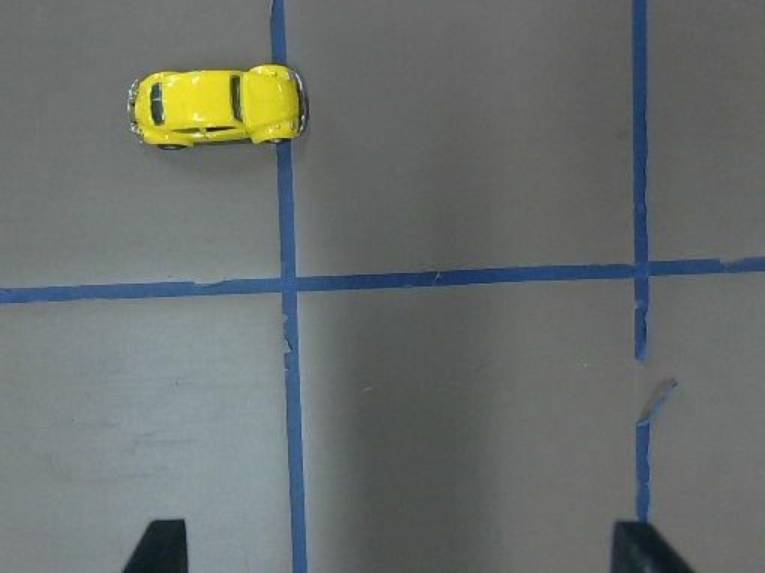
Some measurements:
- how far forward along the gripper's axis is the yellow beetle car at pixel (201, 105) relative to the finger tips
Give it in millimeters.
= 287
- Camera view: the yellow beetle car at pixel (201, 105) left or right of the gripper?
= left
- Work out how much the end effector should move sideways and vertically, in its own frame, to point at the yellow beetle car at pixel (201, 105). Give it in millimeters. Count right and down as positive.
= (-100, -139)
